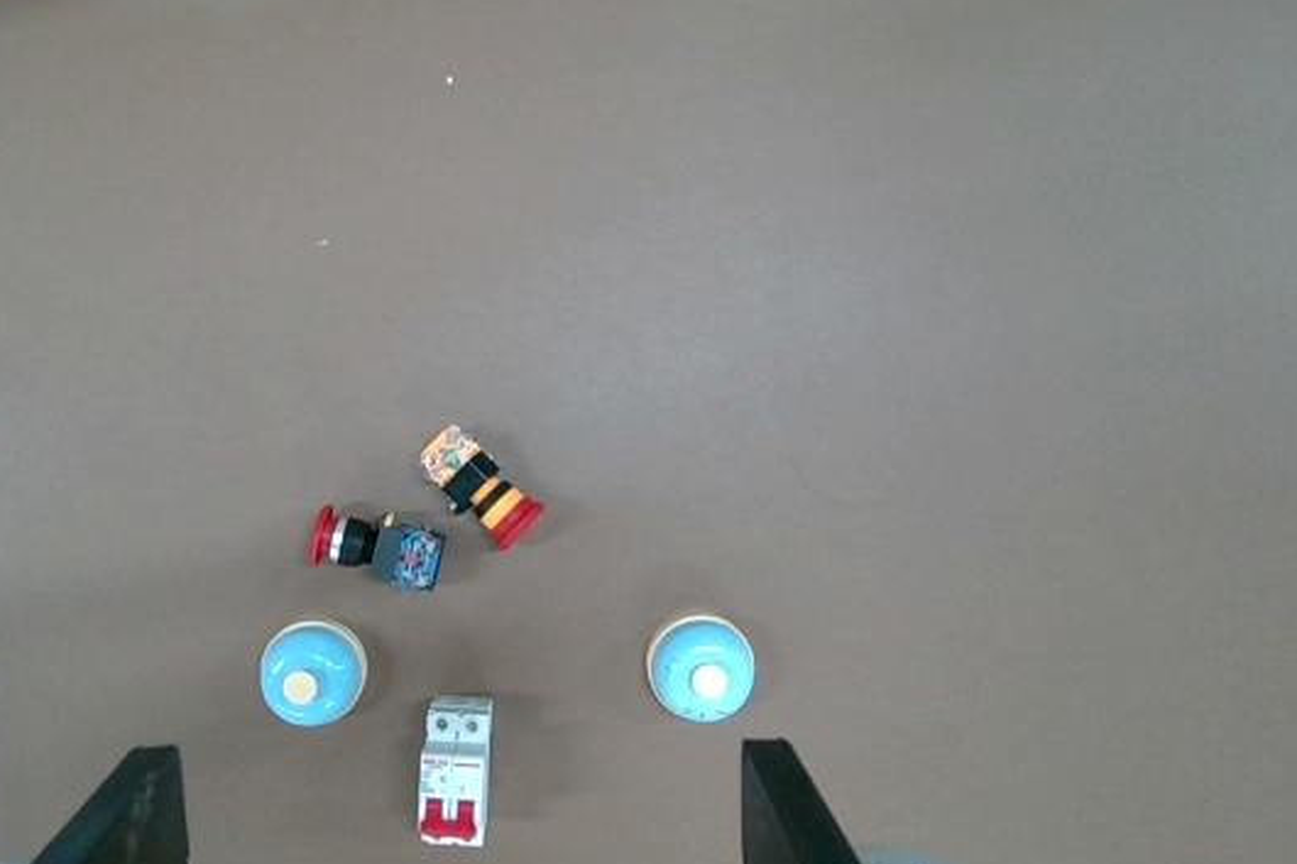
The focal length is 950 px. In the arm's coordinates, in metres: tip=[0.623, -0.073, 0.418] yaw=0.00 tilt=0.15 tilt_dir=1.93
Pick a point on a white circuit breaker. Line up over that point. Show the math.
White circuit breaker: at (456, 755)
Where the gripper would land: (539, 529)
Offset right in the image ≈ -0.047 m
Offset up in the image ≈ -0.121 m
Image right, in the arm's axes = (cos(yaw), sin(yaw)) = (cos(0.00), sin(0.00)) = (1.000, 0.000)
Image up, in the arm's axes = (-sin(yaw), cos(yaw)) = (0.000, 1.000)
Move = offset right × image right + offset up × image up = -0.047 × (1.000, 0.000) + (-0.121) × (0.000, 1.000) = (-0.047, -0.121) m
Target = tip + move = (0.623, -0.073) + (-0.047, -0.121) = (0.576, -0.194) m
Distance to move = √((-0.047)² + (-0.121)²) = 0.130 m
Lined up before the move (within 0.02 m)? 0.130 ≥ 0.02, so no
